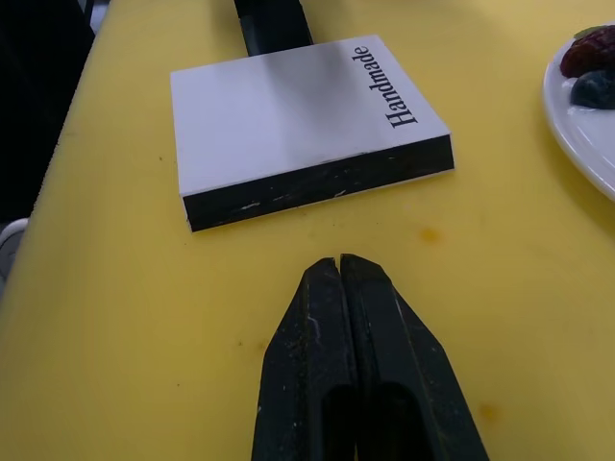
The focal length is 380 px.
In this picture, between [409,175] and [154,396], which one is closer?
[154,396]

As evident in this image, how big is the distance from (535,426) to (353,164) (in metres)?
0.081

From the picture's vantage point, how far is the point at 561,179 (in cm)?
11.8

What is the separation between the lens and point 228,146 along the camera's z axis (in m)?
0.121

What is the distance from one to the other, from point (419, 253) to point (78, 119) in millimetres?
140

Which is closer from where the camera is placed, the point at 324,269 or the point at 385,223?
the point at 324,269

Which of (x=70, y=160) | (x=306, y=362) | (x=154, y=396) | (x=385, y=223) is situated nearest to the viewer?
(x=306, y=362)

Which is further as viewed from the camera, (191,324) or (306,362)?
(191,324)

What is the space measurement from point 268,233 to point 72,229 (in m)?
0.063

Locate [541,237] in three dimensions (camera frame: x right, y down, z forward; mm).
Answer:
(67, 3, 107)

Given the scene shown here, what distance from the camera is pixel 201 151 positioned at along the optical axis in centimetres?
12.0

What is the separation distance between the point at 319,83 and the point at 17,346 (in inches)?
4.91

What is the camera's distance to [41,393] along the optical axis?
90 mm

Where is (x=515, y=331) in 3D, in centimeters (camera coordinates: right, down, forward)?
(5.1, 2.6, 9.2)

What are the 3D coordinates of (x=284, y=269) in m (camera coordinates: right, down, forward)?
(-0.006, 0.012, 0.105)

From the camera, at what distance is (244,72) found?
0.478 feet

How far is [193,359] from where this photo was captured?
9.3 centimetres

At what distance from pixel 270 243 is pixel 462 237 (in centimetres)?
5.6

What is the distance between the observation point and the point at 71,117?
5.91 inches

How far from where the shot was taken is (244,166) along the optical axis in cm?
11.6

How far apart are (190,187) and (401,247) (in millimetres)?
64

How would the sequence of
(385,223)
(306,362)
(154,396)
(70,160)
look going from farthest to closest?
(70,160)
(385,223)
(154,396)
(306,362)

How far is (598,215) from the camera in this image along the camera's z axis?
110 mm
